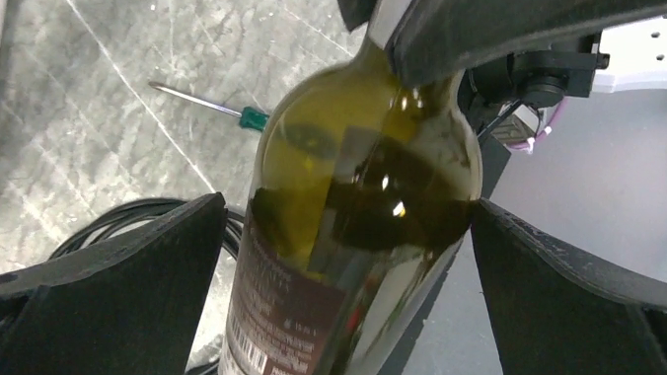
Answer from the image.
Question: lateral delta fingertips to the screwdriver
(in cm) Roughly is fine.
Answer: left 9

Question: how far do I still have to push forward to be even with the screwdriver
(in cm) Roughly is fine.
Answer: 17

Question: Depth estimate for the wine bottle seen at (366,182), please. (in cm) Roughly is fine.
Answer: 11

